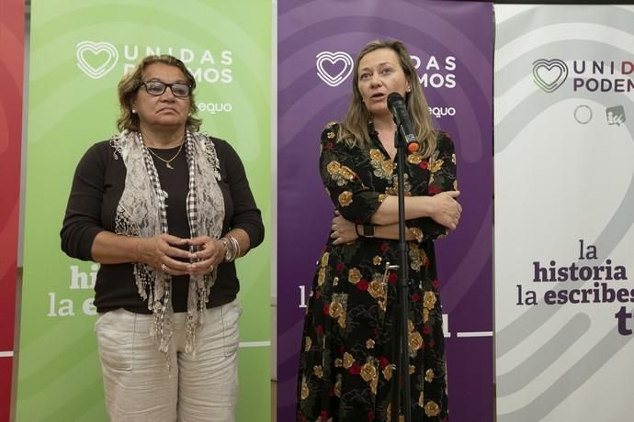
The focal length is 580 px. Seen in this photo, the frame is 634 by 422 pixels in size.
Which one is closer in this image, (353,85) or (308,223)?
(353,85)

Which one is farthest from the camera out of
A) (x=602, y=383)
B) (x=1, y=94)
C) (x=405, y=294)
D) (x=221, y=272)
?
(x=602, y=383)

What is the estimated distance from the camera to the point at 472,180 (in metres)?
2.85

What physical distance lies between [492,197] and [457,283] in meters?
0.46

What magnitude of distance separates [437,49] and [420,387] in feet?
5.47

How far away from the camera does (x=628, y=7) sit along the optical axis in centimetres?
293

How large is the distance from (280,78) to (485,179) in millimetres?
1123

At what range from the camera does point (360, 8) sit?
2779 millimetres

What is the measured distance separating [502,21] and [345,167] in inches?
56.6

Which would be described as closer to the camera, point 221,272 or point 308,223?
point 221,272

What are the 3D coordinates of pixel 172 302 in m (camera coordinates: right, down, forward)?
(-0.47, 0.30, 1.88)

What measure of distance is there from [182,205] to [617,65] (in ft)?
7.66

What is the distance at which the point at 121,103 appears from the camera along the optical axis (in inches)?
78.6

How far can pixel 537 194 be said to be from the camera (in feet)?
9.46

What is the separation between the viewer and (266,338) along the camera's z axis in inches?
105

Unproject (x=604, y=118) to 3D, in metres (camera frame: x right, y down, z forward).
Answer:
(1.46, -0.47, 2.93)

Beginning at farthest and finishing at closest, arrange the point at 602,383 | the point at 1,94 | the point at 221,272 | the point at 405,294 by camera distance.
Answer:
1. the point at 602,383
2. the point at 1,94
3. the point at 221,272
4. the point at 405,294

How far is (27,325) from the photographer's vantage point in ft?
8.17

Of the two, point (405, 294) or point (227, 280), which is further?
point (227, 280)

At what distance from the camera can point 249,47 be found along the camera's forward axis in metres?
2.69

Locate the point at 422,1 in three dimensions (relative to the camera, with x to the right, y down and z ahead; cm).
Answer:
(52, -103, 283)

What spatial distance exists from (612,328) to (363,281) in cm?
170

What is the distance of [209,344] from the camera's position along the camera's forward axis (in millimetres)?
1917
